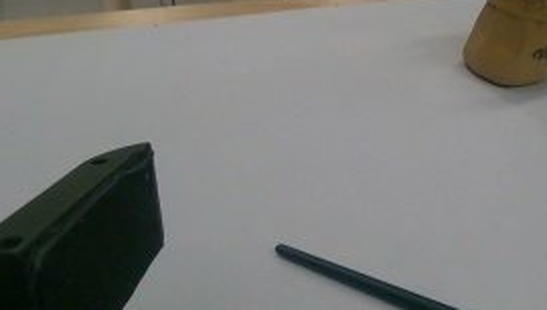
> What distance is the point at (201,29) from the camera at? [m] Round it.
~0.42 m
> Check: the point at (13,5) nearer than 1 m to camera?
nope
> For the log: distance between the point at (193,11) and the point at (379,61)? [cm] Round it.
~23 cm
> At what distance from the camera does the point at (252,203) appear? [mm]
~236 mm
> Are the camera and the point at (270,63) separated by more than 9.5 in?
yep
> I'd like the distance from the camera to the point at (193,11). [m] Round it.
~0.50 m
